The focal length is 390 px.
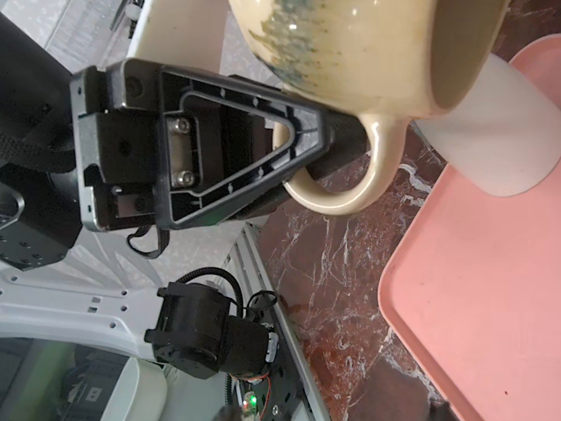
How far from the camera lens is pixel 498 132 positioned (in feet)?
0.831

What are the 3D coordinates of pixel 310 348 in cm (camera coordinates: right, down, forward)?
(3.7, 14.8, 45.4)

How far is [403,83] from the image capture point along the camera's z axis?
10.9cm

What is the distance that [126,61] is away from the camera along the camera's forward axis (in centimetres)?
16.4

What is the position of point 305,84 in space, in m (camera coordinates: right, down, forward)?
(0.009, -0.039, 0.131)

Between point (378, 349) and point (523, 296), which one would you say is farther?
point (378, 349)

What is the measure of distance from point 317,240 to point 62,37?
18.42 inches

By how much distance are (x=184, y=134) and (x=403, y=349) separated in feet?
0.853

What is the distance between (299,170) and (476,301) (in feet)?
0.681

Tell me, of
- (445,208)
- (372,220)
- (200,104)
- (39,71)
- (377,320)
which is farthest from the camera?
(372,220)

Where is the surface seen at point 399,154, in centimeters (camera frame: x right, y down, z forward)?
(4.4, -1.9, 13.7)

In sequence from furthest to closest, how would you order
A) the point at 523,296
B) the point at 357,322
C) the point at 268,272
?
the point at 268,272, the point at 357,322, the point at 523,296

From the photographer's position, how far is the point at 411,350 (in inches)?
12.06

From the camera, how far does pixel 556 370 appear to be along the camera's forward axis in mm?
219

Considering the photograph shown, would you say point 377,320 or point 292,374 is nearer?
point 377,320

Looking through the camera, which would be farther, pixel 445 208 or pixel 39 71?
pixel 445 208

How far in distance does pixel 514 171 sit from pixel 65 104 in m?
0.289

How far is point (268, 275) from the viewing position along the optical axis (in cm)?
62.5

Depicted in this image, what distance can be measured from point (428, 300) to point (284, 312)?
0.248m

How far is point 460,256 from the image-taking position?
0.312 m

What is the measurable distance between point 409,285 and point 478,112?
163mm

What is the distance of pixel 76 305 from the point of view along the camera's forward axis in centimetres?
44.3

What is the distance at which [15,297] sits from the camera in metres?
0.435
